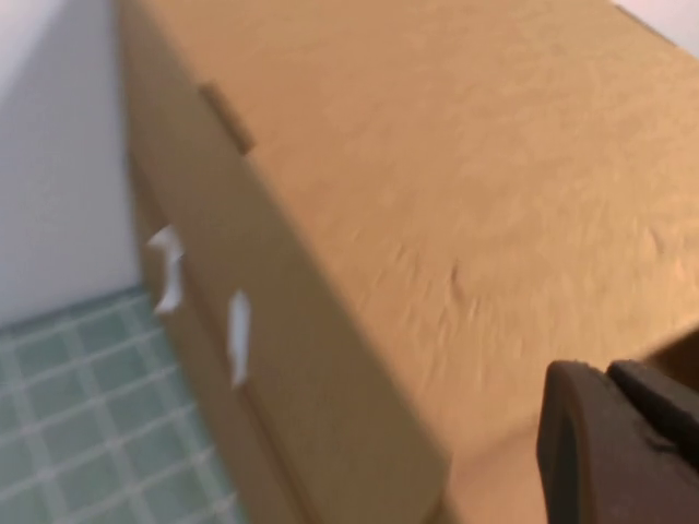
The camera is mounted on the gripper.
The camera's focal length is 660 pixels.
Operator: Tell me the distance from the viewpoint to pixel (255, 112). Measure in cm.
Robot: 31.8
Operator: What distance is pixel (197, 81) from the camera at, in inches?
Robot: 13.0
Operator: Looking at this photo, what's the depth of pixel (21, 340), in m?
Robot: 0.560
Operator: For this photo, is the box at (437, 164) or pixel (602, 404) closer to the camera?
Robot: pixel (602, 404)
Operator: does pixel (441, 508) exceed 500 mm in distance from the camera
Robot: No
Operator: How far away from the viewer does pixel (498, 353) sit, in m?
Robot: 0.234
